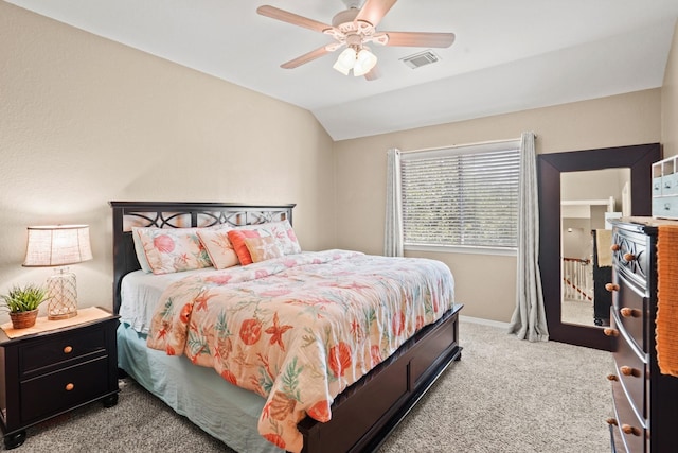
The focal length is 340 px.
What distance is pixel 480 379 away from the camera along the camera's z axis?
2.71m

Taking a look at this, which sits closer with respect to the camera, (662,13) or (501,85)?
(662,13)

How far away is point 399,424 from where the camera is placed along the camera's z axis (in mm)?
2137

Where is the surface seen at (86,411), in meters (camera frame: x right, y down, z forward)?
(-1.71, 1.25, 2.30)

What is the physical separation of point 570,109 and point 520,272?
68.3 inches

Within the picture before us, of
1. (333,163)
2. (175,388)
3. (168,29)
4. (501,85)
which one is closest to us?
(175,388)

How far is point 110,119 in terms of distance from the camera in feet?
9.29

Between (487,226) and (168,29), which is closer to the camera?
(168,29)

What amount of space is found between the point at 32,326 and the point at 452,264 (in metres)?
4.01

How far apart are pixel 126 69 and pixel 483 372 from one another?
13.0 ft

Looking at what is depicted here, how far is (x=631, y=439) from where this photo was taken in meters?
1.26

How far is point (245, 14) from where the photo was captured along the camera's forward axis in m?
2.46

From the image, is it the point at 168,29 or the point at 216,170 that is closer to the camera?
the point at 168,29

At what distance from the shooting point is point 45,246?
2221 millimetres

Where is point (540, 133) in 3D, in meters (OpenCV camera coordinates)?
(2.15, -0.99, 3.62)

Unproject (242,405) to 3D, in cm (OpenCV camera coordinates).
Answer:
(-50, 93, 177)

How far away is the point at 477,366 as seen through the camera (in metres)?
2.93

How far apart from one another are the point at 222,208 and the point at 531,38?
3219mm

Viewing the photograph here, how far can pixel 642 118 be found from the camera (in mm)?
3139

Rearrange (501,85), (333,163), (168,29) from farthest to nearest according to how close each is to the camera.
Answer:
1. (333,163)
2. (501,85)
3. (168,29)

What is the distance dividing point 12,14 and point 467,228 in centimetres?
453

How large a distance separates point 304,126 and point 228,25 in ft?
7.11

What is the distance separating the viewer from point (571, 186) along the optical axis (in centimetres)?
344
